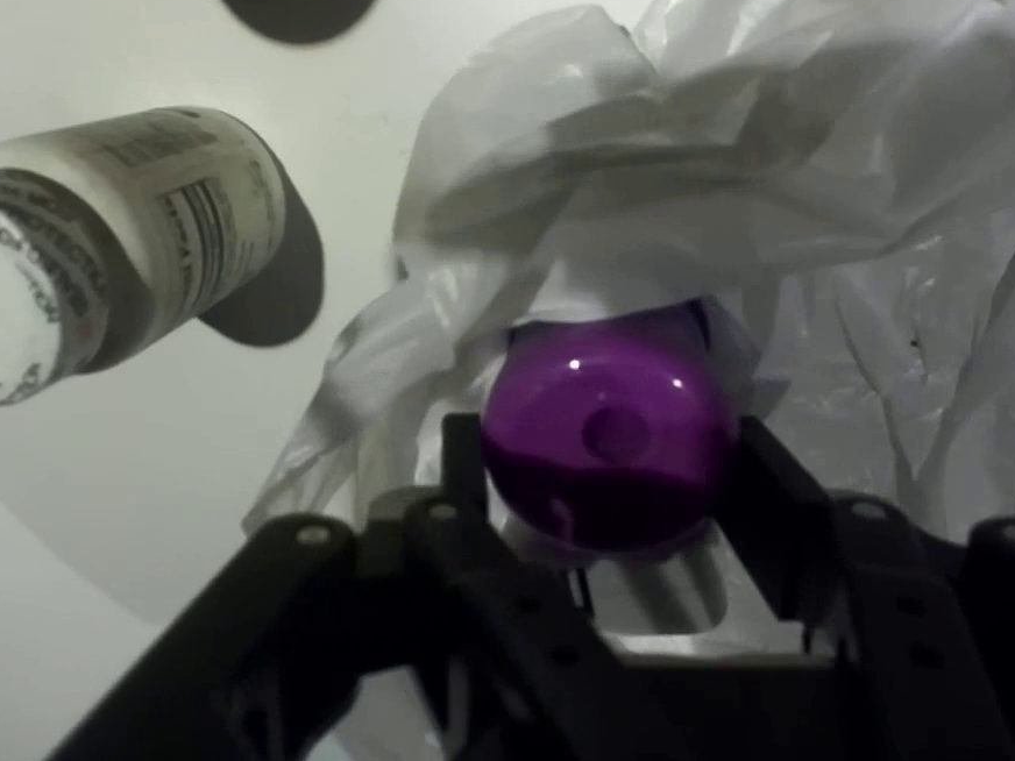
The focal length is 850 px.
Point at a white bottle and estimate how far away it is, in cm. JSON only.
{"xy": [87, 253], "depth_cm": 14.4}
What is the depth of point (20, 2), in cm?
21.1
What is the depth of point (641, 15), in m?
0.176
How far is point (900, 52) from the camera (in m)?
0.118
